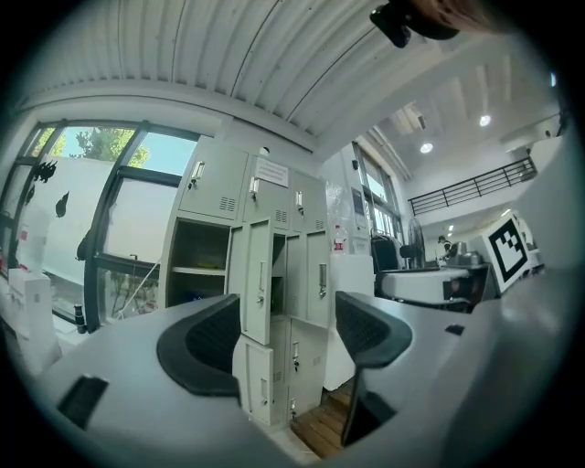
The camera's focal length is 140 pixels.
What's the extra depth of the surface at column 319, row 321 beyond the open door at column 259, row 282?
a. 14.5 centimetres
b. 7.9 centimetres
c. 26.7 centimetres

b

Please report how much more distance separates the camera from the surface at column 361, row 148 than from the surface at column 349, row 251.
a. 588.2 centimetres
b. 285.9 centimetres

b

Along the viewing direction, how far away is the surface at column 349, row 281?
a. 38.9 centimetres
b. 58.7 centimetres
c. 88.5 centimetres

c

